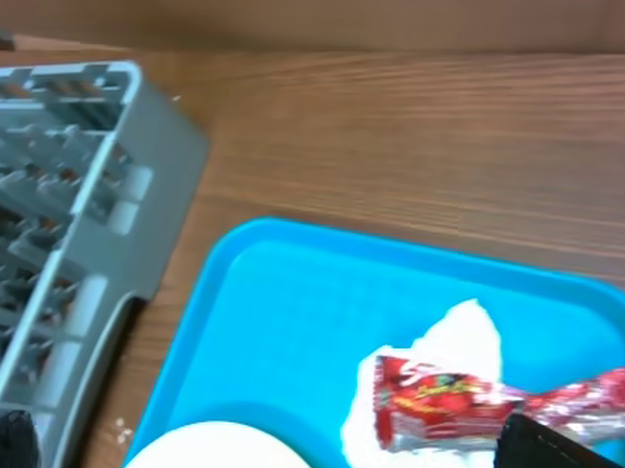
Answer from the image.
The side-to-side move that centers the gripper on the red wrapper @ 492,402 is 12.5cm to the right.
Aligning the TCP with the napkin @ 446,343 requires a shift to the right.
The picture puts the red wrapper @ 492,402 at a depth of 26.3cm.
